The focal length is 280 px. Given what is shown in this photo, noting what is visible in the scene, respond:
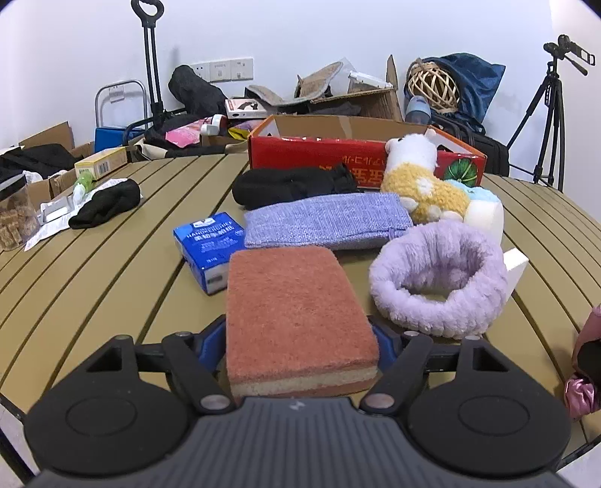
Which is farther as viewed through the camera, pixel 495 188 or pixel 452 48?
pixel 452 48

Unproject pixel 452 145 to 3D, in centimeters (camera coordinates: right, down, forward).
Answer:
(26.5, -18.3, 40.4)

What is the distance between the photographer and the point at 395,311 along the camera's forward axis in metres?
0.148

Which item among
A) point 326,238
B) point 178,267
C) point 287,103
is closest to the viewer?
point 326,238

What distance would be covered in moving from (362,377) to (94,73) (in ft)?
4.901

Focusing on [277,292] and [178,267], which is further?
[178,267]

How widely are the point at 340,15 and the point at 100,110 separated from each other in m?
1.119

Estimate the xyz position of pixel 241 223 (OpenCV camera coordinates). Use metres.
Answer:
(-0.060, -0.029, 0.289)

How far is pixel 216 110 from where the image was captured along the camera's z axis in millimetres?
834

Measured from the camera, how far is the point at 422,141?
0.277 meters

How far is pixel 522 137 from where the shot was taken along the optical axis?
92.5 centimetres

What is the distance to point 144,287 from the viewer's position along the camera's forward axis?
20.4 cm

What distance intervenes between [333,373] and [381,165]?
0.966 ft

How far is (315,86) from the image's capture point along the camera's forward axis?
2.124ft

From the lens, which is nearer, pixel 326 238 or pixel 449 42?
pixel 326 238

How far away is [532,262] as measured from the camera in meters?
0.231

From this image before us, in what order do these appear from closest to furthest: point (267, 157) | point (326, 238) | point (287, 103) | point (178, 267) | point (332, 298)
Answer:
point (332, 298) → point (326, 238) → point (178, 267) → point (267, 157) → point (287, 103)

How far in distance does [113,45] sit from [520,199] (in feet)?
4.971

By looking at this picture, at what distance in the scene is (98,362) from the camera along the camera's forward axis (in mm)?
70

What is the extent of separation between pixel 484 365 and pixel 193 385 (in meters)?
0.092

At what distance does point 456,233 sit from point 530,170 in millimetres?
1424

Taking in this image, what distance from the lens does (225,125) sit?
24.96 inches

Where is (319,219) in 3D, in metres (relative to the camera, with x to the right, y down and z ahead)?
(0.016, -0.025, 0.214)
